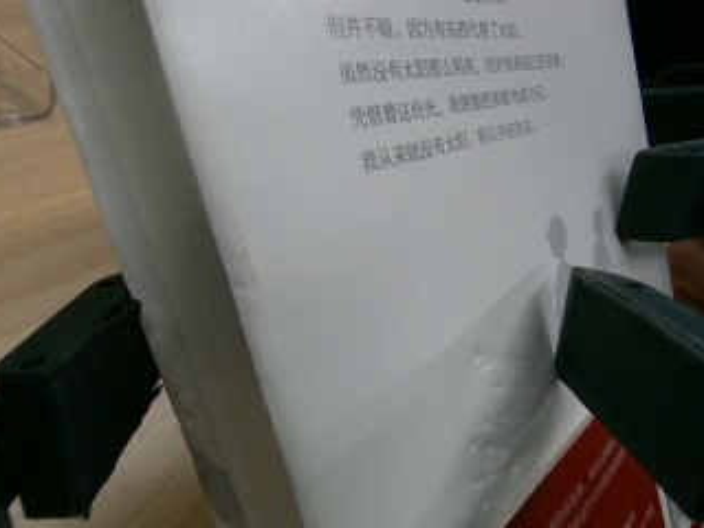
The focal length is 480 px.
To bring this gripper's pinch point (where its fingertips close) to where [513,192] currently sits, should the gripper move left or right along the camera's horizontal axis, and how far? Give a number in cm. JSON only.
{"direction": "right", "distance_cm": 2.8}

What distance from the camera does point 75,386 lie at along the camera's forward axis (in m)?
0.06

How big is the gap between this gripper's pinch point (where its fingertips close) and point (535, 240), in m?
0.04

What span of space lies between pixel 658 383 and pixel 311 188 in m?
0.06

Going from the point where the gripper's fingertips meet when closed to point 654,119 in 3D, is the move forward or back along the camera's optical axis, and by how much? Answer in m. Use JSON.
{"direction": "forward", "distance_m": 0.066}

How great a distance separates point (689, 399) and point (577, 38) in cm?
8.4

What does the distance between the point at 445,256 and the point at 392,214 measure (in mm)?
13

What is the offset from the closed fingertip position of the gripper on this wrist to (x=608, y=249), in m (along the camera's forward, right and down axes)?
(0.015, 0.064, -0.011)

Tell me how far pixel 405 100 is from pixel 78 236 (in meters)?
0.17

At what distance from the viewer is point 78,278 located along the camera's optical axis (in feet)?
0.56

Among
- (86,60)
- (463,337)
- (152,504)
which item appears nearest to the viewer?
(86,60)

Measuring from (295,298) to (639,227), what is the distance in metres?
0.11

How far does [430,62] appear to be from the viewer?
77mm

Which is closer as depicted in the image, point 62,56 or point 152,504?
point 62,56

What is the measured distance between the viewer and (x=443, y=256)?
0.08m

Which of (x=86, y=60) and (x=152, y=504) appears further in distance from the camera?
(x=152, y=504)

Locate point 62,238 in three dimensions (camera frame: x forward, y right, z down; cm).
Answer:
(18.0, -11.5, -1.0)

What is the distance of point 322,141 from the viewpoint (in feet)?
0.20

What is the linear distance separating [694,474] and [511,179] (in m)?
0.05

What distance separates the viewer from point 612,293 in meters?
0.08

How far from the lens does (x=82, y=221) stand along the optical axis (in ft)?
0.63

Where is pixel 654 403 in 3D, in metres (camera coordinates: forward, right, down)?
(0.072, 0.043, 0.020)

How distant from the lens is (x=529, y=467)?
90 mm

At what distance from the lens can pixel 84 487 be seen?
64mm

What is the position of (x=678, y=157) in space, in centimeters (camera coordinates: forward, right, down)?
(11.8, 7.6, -2.5)

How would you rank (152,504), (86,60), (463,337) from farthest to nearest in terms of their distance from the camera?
(152,504), (463,337), (86,60)

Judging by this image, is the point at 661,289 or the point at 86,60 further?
the point at 661,289
